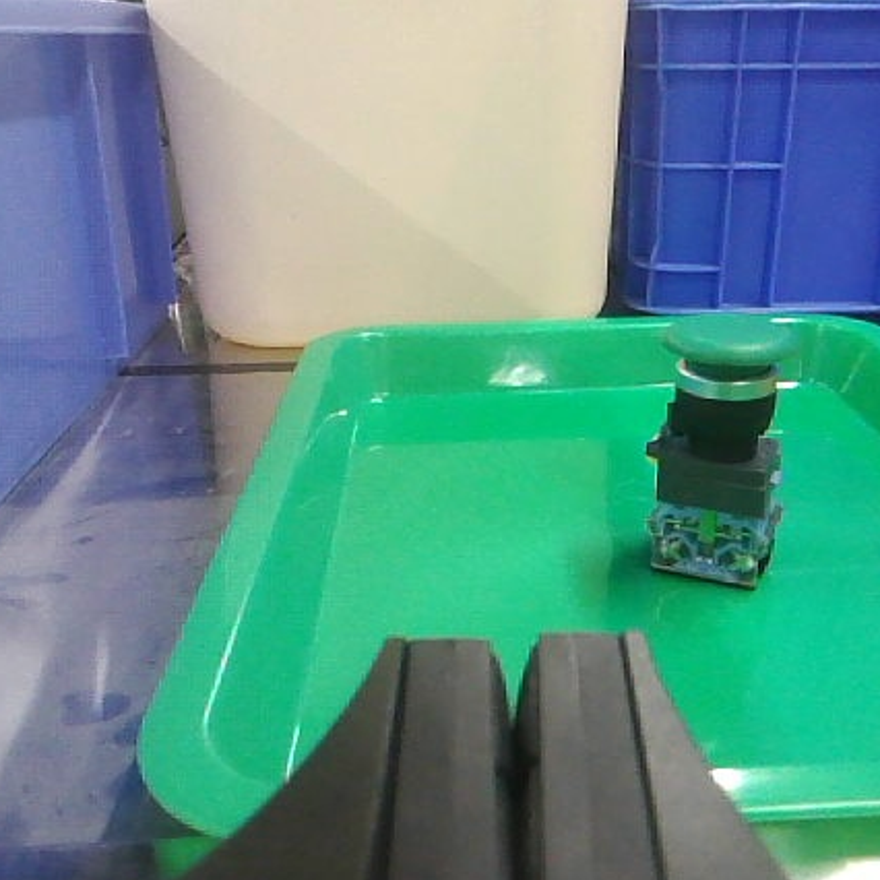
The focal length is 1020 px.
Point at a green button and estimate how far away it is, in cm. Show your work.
Location: (721, 337)
Opposite edges: (666, 340), (796, 340)
Apparent span = 796 - 666 = 130 px
Real span ≈ 3.5 cm
Depth = focal length · real span / apparent span = 1020 · 3.5 / 130 = 27.5 cm
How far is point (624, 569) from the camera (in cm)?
31.7
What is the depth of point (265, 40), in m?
0.468
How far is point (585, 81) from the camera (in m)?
0.495
